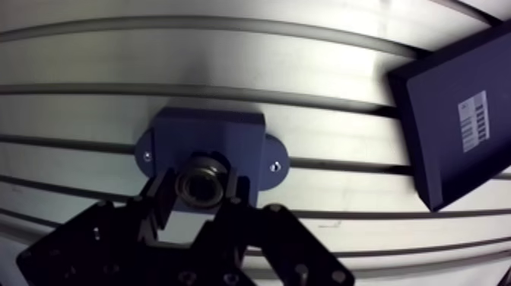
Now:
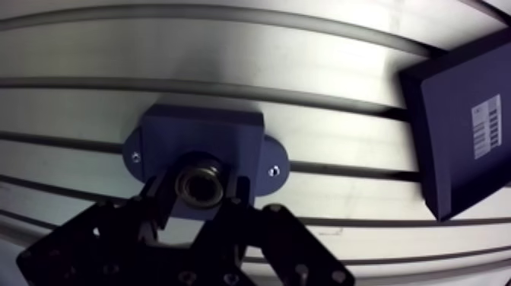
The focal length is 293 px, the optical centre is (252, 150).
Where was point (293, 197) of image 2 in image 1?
[293, 191]
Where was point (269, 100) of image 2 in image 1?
[270, 102]
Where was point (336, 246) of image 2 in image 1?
[334, 238]
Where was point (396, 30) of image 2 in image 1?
[384, 34]
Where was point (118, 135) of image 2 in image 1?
[130, 137]
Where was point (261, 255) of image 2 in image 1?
hidden
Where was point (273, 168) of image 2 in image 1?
[274, 164]
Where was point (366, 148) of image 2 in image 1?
[359, 144]
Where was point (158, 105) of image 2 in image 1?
[168, 108]
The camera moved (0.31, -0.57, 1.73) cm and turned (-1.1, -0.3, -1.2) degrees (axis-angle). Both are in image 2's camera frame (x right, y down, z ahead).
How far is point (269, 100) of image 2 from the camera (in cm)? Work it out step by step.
Same point in image 1: (270, 102)
Lens distortion: small
Without the rotation = (270, 102) rotated by (1.1, 0.3, 1.2) degrees = (273, 97)
Parallax in x = 273 - 269 = 4 px, too small to triangulate
Estimated depth ≈ 19.0 cm
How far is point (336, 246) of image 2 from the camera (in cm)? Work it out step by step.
Same point in image 1: (334, 238)
Lens distortion: too large to triangulate
Estimated depth ≈ 24.5 cm
